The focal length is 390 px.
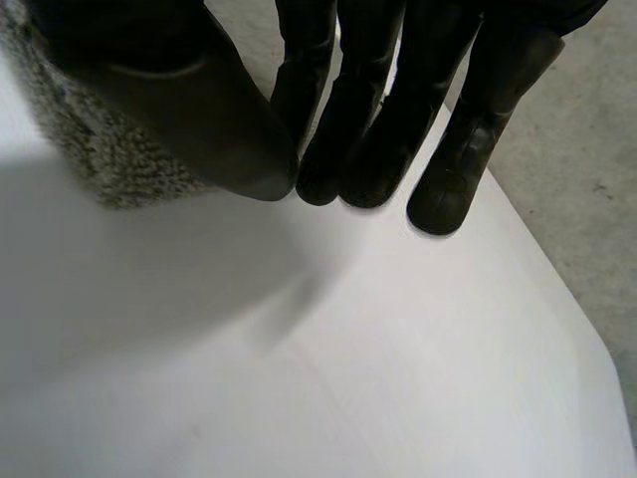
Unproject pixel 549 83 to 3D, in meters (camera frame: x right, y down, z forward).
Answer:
(0.323, -0.210, 0.534)

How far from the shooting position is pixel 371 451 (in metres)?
0.158

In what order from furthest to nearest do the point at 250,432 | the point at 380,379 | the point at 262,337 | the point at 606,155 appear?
the point at 606,155 → the point at 380,379 → the point at 262,337 → the point at 250,432

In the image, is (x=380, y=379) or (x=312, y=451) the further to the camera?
(x=380, y=379)

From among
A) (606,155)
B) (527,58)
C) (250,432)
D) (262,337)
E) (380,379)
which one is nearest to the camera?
(527,58)

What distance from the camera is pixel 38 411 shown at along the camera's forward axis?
3.69 inches

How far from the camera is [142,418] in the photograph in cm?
10.8

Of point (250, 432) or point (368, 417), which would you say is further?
point (368, 417)

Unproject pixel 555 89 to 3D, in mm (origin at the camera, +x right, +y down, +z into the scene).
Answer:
(330, -201, 533)

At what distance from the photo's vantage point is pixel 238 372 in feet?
0.441

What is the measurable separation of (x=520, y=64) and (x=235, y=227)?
0.385 feet

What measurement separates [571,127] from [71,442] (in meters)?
0.638

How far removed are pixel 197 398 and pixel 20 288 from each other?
0.058m

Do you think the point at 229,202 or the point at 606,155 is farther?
the point at 606,155

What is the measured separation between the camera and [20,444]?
89 millimetres

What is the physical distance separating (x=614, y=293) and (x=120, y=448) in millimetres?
680

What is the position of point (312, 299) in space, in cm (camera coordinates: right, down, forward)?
(-0.1, 2.9, 17.8)

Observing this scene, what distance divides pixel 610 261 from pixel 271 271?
0.594m

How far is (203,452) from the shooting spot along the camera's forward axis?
11.5 cm

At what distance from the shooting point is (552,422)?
0.302 meters

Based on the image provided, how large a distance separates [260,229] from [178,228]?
0.040m

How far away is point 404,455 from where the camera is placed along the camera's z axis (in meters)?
0.170

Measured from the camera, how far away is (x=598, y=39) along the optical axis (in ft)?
1.624
